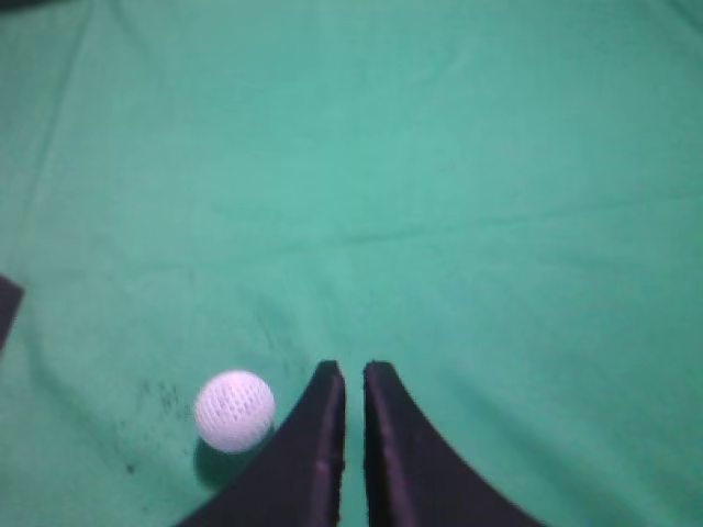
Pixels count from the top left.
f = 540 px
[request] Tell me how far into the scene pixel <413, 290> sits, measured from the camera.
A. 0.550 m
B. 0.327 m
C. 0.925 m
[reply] B.
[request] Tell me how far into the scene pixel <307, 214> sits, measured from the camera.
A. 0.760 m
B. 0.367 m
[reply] B.
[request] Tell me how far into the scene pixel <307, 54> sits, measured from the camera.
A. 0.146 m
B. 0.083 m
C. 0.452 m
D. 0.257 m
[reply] C.
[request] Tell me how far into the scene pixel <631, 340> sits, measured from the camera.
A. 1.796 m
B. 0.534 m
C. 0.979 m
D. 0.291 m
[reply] D.
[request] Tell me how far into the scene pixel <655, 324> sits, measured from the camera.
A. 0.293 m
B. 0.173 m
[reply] A.
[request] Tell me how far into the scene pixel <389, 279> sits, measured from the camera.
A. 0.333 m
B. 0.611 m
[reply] A.
